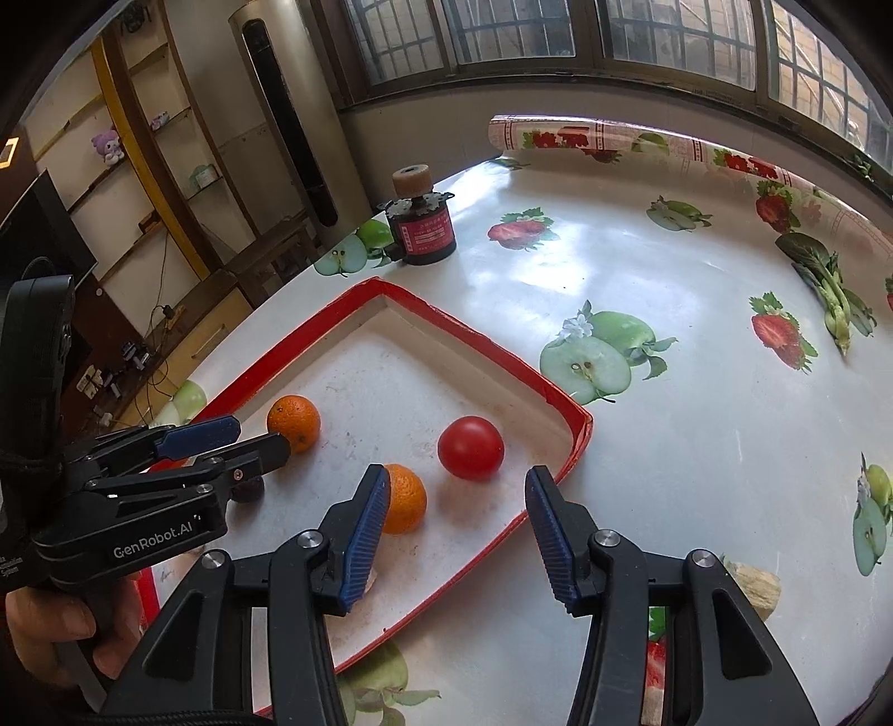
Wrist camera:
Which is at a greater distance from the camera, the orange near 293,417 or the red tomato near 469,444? It would be the orange.
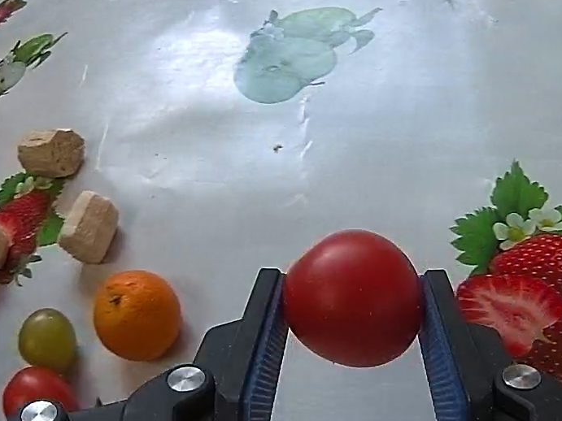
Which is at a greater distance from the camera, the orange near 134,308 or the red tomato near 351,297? It would be the orange.
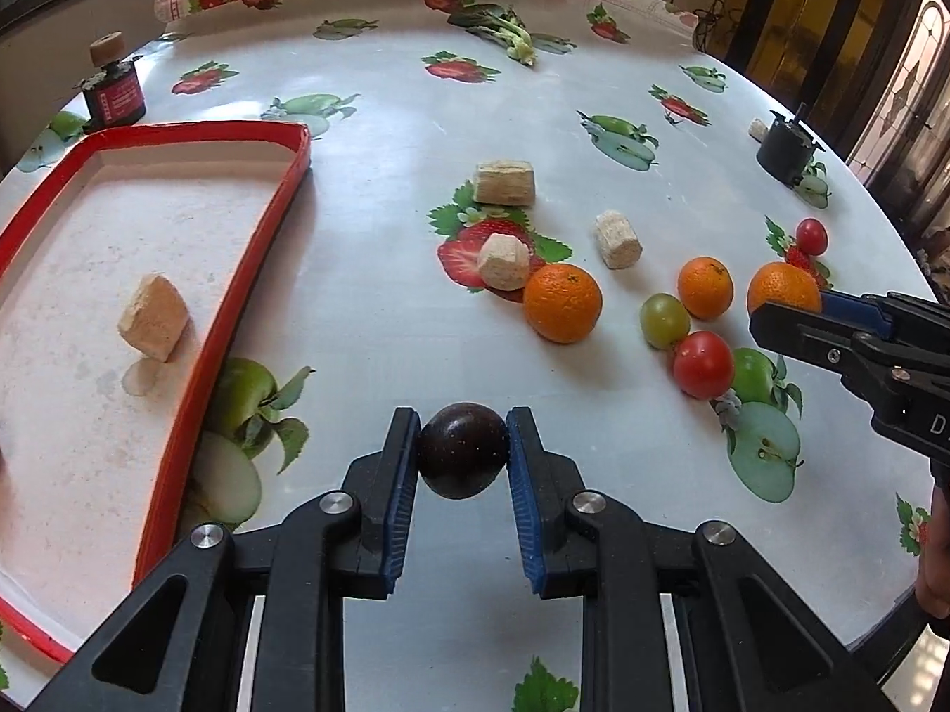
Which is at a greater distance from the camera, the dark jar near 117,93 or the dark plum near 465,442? It would be the dark jar.
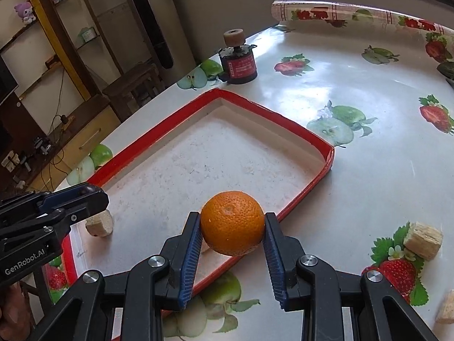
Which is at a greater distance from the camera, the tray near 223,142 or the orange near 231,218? It would be the tray.
